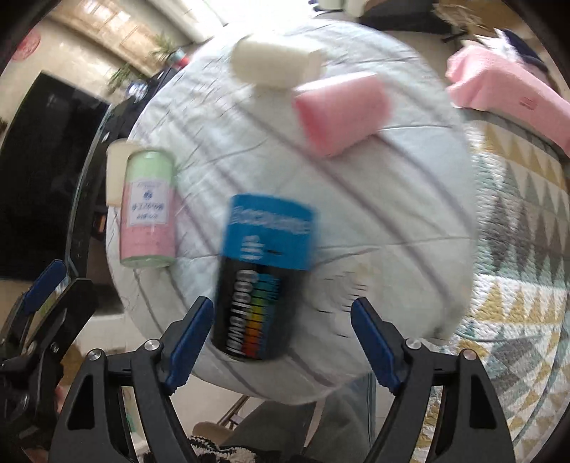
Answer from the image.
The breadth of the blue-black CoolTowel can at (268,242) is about 6 cm.
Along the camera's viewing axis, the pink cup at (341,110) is 13 cm out.
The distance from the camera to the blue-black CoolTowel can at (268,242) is 13 cm.
